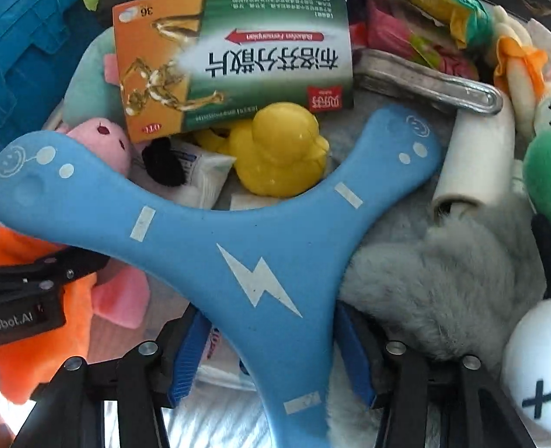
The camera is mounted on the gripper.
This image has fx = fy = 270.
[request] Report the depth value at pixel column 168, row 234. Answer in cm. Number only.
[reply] 9.8
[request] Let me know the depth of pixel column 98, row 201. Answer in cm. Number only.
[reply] 9.4
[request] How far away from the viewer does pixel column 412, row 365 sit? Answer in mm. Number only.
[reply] 66
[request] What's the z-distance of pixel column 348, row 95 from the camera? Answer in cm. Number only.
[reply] 15.5
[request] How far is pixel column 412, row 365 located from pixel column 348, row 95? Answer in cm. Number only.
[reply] 15.5
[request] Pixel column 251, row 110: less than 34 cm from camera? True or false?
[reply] true
